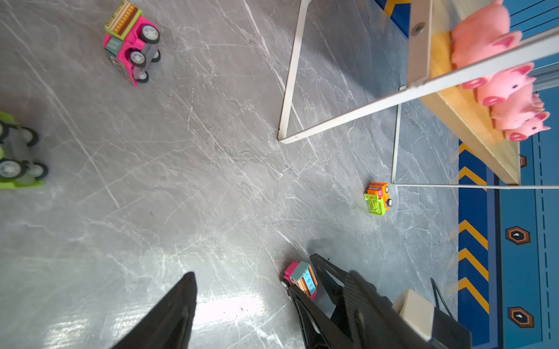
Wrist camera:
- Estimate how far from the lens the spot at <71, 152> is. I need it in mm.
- ~151 millimeters
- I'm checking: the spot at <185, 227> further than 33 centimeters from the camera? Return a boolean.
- false
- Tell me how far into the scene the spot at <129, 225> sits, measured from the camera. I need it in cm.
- ~16.9 centimeters
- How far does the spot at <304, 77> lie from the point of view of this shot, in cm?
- ~28.2 centimeters
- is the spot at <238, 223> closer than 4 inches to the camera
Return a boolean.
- false
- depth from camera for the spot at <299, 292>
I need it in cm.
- ~21.9 centimeters
